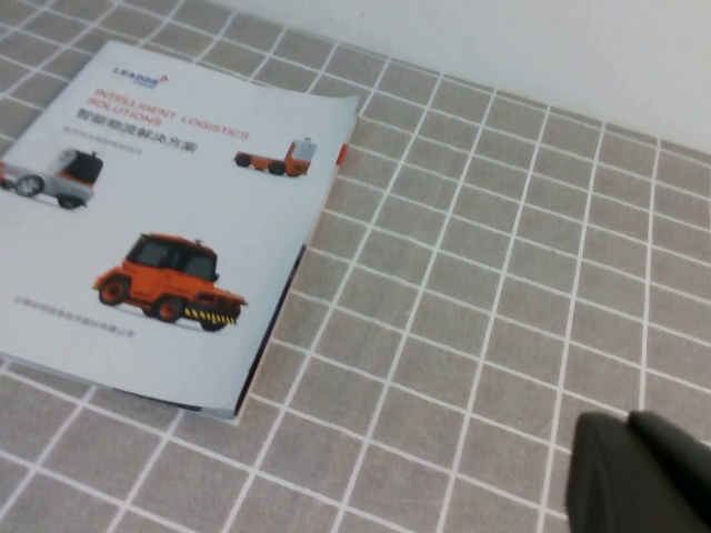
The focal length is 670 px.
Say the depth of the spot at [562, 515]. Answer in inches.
13.9 inches
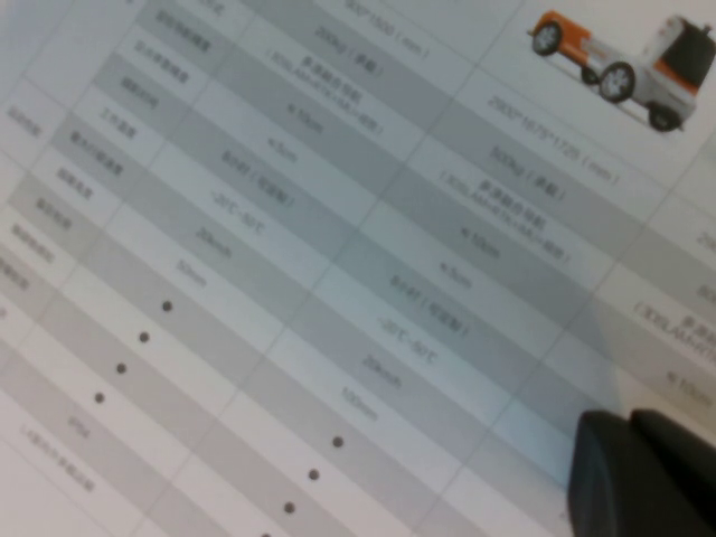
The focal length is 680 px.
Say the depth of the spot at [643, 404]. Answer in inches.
4.9 inches
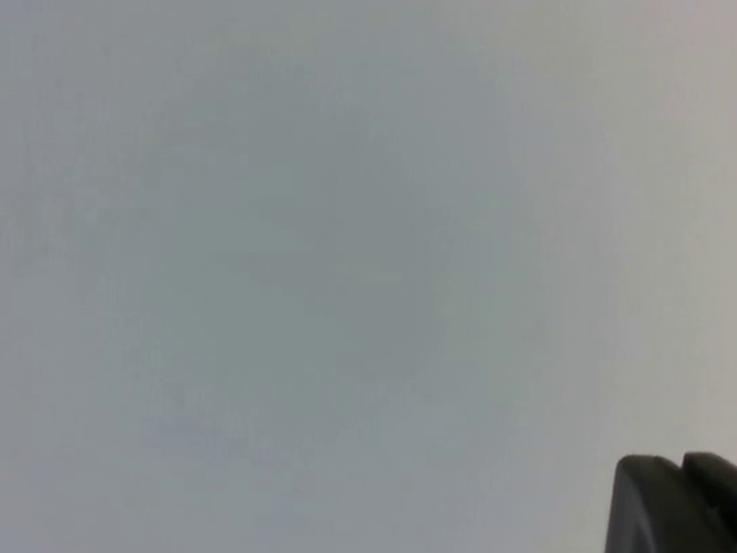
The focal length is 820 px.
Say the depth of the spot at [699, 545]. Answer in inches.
3.3 inches
